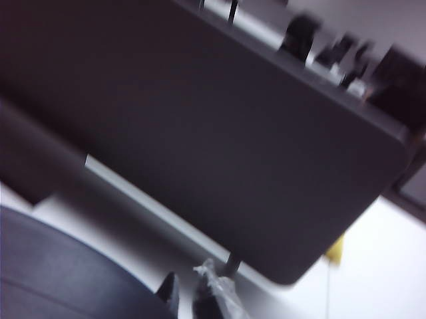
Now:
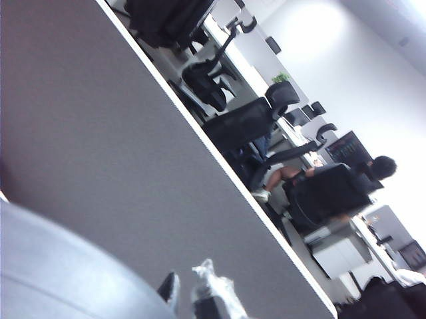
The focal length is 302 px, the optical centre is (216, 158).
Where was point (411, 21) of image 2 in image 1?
out of view
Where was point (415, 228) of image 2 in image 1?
out of view
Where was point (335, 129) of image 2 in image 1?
[371, 47]
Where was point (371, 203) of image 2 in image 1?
out of view
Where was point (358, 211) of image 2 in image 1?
out of view
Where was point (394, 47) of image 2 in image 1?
out of view
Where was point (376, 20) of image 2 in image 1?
out of view
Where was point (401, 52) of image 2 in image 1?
out of view
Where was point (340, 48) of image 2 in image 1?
out of view
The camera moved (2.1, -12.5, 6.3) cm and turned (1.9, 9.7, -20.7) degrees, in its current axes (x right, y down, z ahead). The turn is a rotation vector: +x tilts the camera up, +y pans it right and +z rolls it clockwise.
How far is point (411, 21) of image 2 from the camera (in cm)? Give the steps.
In image 1: out of view, so can't triangulate
Estimated depth ≈ 377.5 cm
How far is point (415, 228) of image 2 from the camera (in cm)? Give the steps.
In image 1: out of view, so can't triangulate
Estimated depth ≈ 357.8 cm
